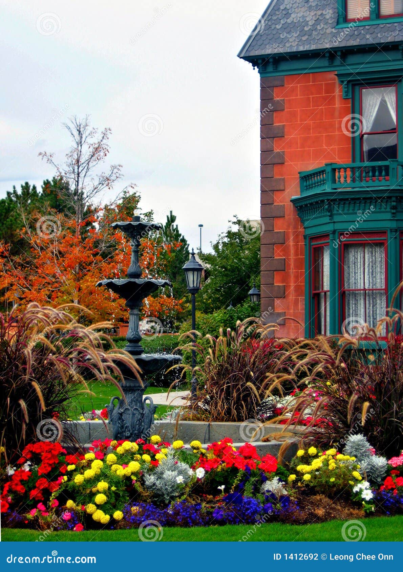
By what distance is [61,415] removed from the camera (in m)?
7.73

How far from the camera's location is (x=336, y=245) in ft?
52.0

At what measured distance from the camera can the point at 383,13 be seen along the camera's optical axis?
17.1 meters

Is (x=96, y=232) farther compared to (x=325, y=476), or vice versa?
(x=96, y=232)

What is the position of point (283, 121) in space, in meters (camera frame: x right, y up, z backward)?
(2.16, 4.34, -17.20)

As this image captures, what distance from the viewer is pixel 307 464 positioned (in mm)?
7781

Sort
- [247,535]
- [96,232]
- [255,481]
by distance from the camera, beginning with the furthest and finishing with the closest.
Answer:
[96,232], [255,481], [247,535]

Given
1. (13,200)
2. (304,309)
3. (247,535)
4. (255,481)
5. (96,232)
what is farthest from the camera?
(13,200)

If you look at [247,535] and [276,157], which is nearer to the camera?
[247,535]

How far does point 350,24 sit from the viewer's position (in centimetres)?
1708

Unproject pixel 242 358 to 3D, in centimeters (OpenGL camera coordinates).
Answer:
(61, -107, -962)

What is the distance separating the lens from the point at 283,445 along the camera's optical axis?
7773 mm

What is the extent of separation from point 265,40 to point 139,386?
12.1m

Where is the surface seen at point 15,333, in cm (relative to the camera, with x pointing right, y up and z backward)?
(-210, -53, -735)

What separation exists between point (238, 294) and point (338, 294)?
1948cm

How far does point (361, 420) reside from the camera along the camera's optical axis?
7.65 meters

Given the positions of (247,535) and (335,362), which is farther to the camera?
(335,362)

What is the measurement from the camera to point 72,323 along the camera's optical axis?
302 inches

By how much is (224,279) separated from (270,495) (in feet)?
93.7

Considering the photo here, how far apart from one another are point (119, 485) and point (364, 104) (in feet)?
43.8

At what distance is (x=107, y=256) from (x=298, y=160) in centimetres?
1118

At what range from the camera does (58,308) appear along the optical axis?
8031 millimetres

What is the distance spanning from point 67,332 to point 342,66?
11.7m
